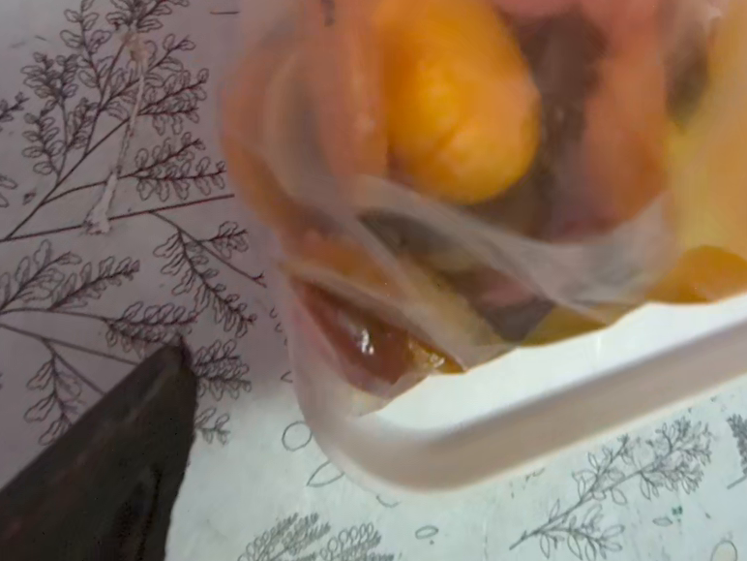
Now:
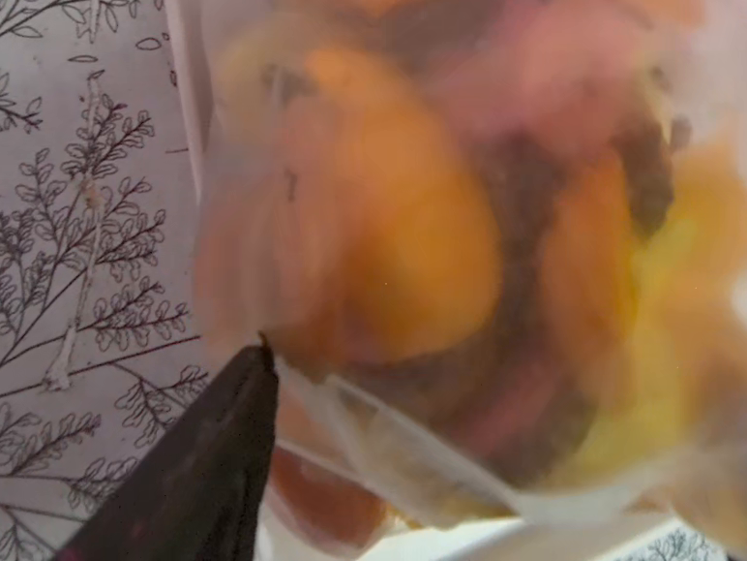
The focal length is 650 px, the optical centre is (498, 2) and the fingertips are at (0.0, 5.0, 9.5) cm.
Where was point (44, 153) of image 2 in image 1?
[90, 2]
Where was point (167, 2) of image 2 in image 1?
out of view
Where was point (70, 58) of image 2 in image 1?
out of view
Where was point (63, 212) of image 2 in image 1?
[107, 61]
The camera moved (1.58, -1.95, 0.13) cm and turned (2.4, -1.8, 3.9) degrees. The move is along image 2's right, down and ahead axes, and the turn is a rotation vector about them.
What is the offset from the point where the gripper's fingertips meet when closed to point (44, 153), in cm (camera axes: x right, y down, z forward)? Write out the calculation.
In image 1: (90, 2)
Lens distortion: small, but non-square pixels can throw off triangulation
Estimated depth ≈ 14.4 cm
Right of the camera ≈ -10.0 cm
Down from the camera ≈ 3.1 cm
Offset = (right, down, depth) - fingertips = (-10.0, 3.1, 14.4) - (0.0, 5.0, 9.5) = (-10.0, -1.9, 4.9) cm
Between the fingers? no
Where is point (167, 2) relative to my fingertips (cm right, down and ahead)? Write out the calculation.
In image 1: out of view, so can't triangulate
Estimated depth ≈ 15.3 cm
Right of the camera = (x - centre x) × depth / focal length = (167 - 498) × 15.3 / 650 = -7.8 cm
Down from the camera = (y - centre y) × depth / focal length = (2 - 2) × 15.3 / 650 = 0.0 cm
Offset = (right, down, depth) - fingertips = (-7.8, 0.0, 15.3) - (0.0, 5.0, 9.5) = (-7.8, -5.0, 5.8) cm
Between the fingers? no
